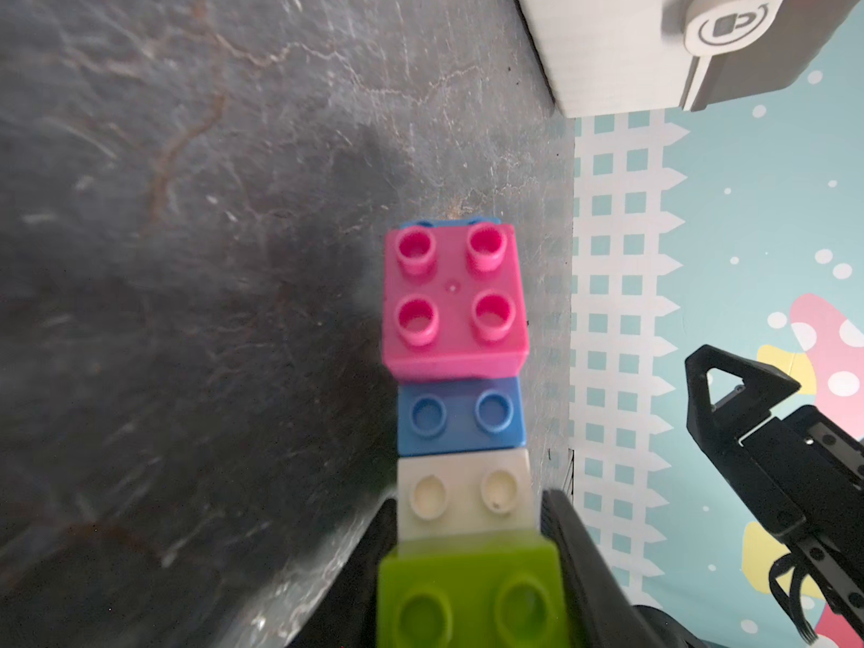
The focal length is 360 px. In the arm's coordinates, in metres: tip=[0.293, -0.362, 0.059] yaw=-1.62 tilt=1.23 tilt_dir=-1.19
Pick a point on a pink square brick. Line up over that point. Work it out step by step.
Pink square brick: at (455, 331)
Going straight down, the gripper lands at: (334, 486)
Offset right in the image ~ -0.010 m (measured parallel to the ground, though from here the point appears right of the landing spot)
Offset up in the image ~ 0.048 m
Image right, in the arm's axes = (cos(yaw), sin(yaw)) = (cos(-1.62), sin(-1.62)) = (-0.049, -0.999)
Image up, in the arm's axes = (-sin(yaw), cos(yaw)) = (0.999, -0.049)
Move = offset right * image right + offset up * image up = -0.010 * (-0.049, -0.999) + 0.048 * (0.999, -0.049) = (0.048, 0.008) m
Goal = tip + move = (0.293, -0.362) + (0.048, 0.008) = (0.341, -0.354) m
Length of the move = sqrt(0.048**2 + 0.008**2) = 0.049 m
Lined up before moving (within 0.02 m)? 0.049 >= 0.02, so no
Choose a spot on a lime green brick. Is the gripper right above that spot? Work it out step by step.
Lime green brick: at (466, 590)
Going straight down, the gripper lands at: (334, 486)
Offset right in the image ~ -0.028 m (measured parallel to the ground, though from here the point appears right of the landing spot)
Offset up in the image ~ 0.006 m (measured parallel to the ground, though from here the point appears below the landing spot)
Image right, in the arm's axes = (cos(yaw), sin(yaw)) = (cos(-1.62), sin(-1.62)) = (-0.049, -0.999)
Image up, in the arm's axes = (-sin(yaw), cos(yaw)) = (0.999, -0.049)
Move = offset right * image right + offset up * image up = -0.028 * (-0.049, -0.999) + 0.006 * (0.999, -0.049) = (0.007, 0.028) m
Goal = tip + move = (0.293, -0.362) + (0.007, 0.028) = (0.300, -0.334) m
Length of the move = sqrt(0.007**2 + 0.028**2) = 0.029 m
Lined up (within 0.02 m)? 0.029 >= 0.02, so no
